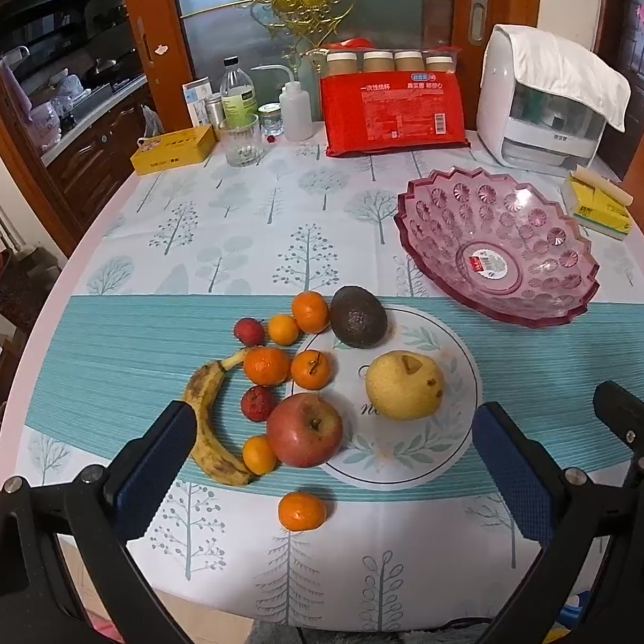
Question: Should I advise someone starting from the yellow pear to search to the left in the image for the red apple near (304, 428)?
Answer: Yes

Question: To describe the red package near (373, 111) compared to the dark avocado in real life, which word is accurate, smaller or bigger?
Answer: Bigger

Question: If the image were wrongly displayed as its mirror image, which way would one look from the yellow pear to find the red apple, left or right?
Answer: Right

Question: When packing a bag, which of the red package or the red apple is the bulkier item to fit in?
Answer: The red package

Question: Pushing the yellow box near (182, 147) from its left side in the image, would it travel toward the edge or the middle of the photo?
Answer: The middle

